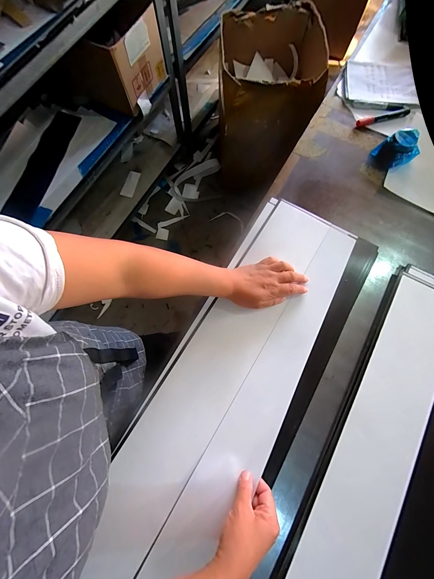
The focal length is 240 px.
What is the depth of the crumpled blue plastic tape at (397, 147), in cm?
51.9
